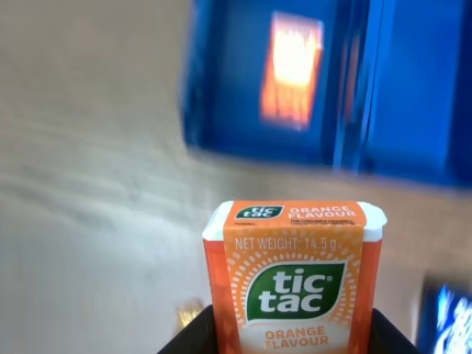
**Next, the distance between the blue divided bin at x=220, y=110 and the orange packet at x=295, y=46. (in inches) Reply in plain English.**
The orange packet at x=295, y=46 lies at a distance from the blue divided bin at x=220, y=110 of about 2.8 inches.

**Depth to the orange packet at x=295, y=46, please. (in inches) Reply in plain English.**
The orange packet at x=295, y=46 is at a depth of 10.0 inches.

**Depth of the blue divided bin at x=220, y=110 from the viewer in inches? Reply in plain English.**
The blue divided bin at x=220, y=110 appears at a camera distance of 9.7 inches.

